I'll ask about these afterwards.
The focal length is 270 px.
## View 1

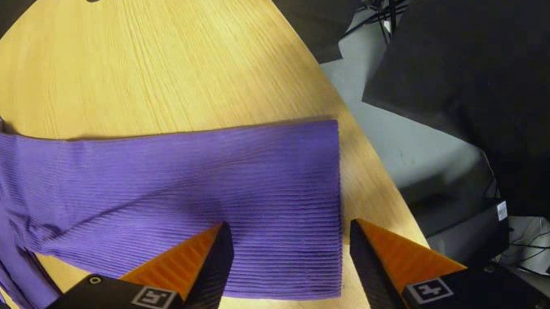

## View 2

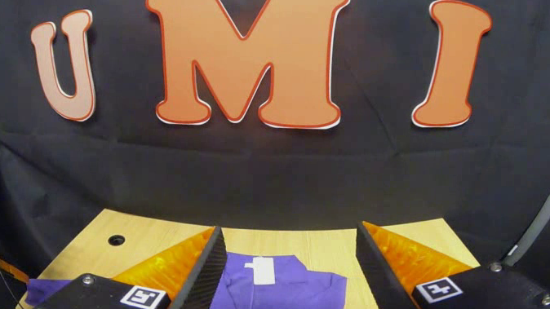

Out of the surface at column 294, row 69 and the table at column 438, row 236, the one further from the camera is the table at column 438, row 236.
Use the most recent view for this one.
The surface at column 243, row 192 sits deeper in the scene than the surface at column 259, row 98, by 163 mm.
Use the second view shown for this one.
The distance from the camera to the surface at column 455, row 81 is 415 mm.
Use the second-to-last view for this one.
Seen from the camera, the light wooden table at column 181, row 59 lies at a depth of 178 mm.
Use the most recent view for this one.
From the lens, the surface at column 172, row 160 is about 569 mm away.
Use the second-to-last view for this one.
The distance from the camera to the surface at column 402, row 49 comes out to 594 mm.
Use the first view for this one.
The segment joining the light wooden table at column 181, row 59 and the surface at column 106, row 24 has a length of 117 mm.
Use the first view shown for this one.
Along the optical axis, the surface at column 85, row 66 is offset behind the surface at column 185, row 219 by 31 mm.
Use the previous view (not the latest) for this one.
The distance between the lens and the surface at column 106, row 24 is 192 mm.
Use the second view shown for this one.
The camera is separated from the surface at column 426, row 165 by 553 mm.
